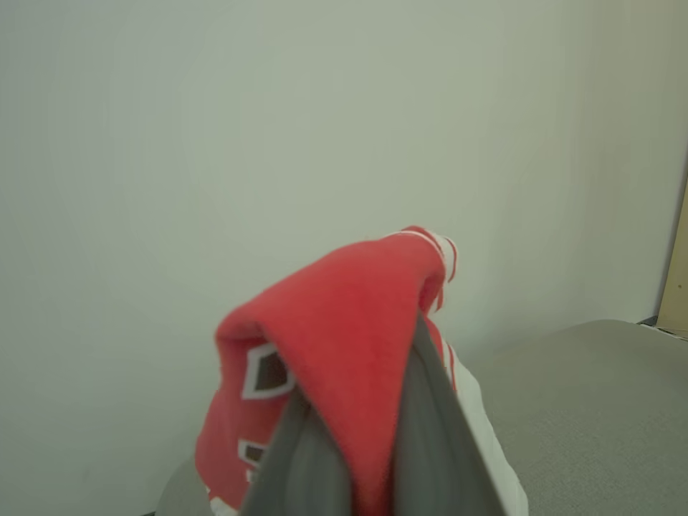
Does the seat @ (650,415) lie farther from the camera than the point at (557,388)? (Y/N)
N.

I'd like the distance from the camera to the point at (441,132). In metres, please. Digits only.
0.775

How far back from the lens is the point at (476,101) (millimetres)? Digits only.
778

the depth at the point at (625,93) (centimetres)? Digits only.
89.1

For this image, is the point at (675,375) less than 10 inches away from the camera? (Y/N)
N.

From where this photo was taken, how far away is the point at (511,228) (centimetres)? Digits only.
89.1

